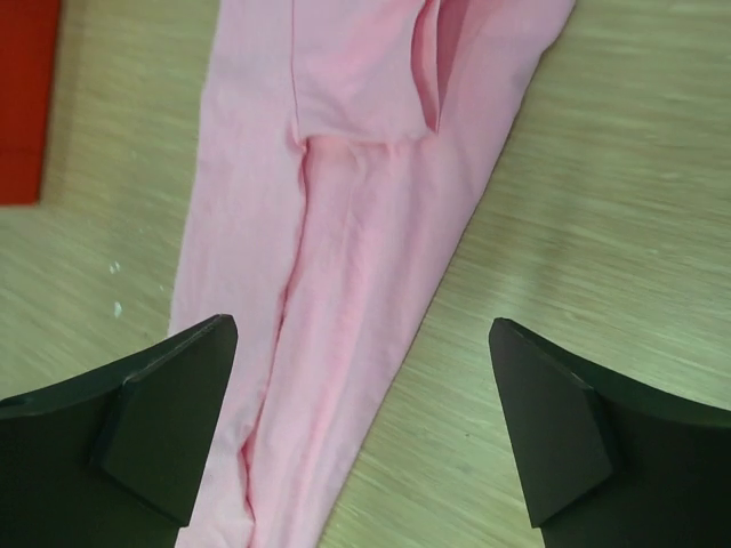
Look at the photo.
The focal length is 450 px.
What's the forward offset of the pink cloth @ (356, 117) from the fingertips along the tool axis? 202 millimetres or so.
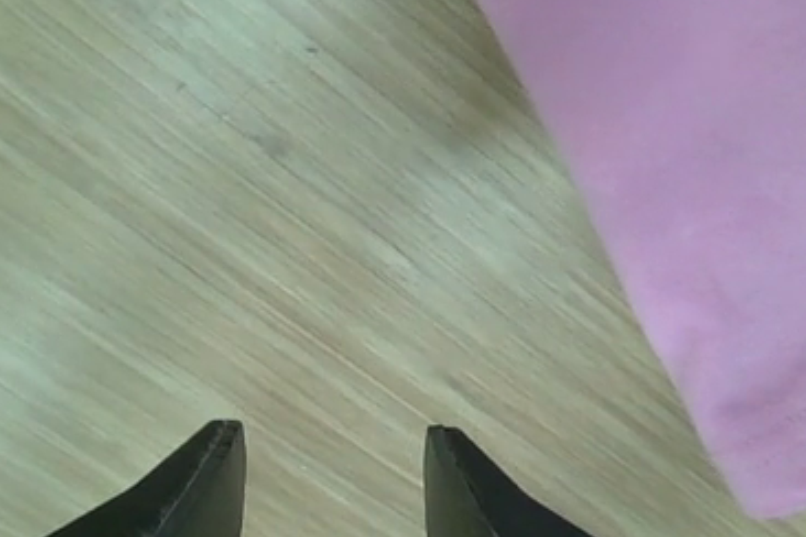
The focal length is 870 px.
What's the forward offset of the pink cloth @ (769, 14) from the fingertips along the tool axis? 77 millimetres or so.
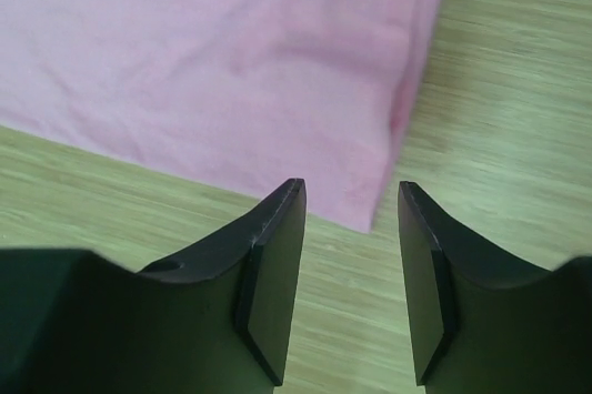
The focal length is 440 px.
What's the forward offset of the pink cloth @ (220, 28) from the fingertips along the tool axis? 123 millimetres or so.
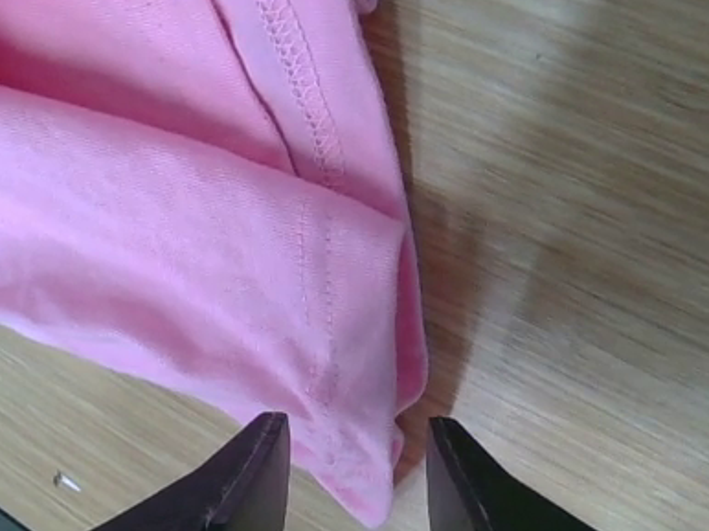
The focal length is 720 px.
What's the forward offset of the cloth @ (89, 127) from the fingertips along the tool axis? 59 millimetres or so.
